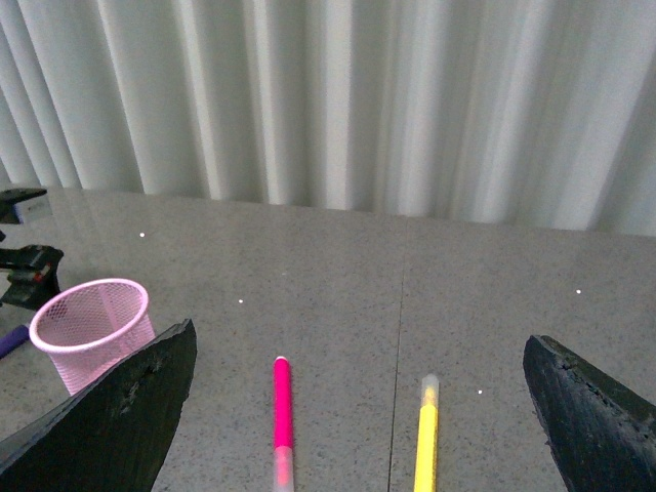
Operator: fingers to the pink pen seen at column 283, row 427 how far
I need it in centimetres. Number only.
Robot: 26.5
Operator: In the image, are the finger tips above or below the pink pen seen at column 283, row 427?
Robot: above
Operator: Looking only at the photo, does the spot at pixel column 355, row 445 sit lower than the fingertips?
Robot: yes
